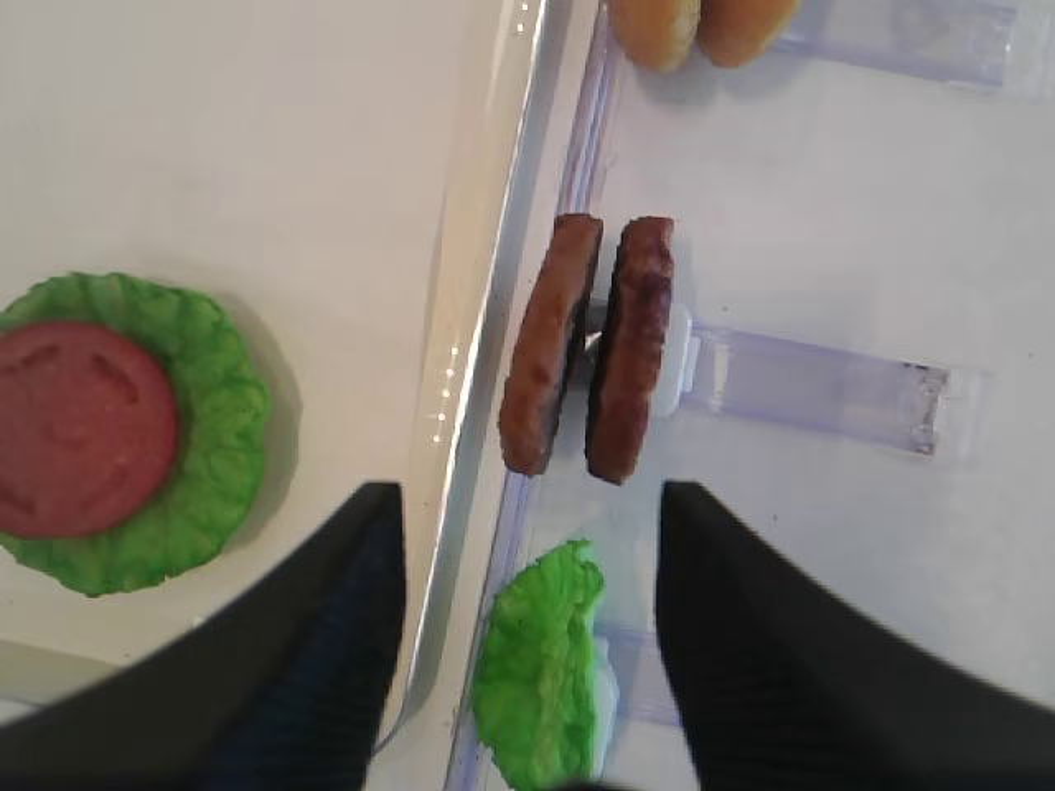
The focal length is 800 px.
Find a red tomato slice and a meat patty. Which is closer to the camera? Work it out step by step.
Red tomato slice: at (89, 421), depth ≈ 29.7 cm
Meat patty: at (551, 336), depth ≈ 22.9 cm
Depths: 22.9 < 29.7
Closer: meat patty
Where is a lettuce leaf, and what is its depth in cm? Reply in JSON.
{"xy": [182, 531], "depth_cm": 30.2}
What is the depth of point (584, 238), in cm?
24.3
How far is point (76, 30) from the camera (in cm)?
32.6
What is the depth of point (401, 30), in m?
0.324
